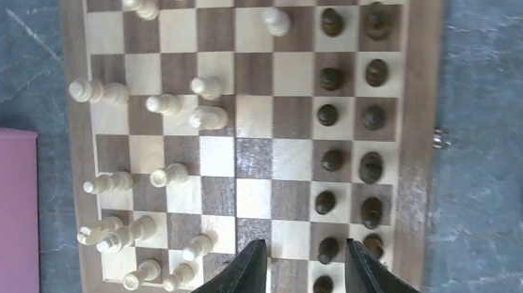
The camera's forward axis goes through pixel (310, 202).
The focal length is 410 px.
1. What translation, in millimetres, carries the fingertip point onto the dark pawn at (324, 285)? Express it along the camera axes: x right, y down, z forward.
(13, 45, 156)
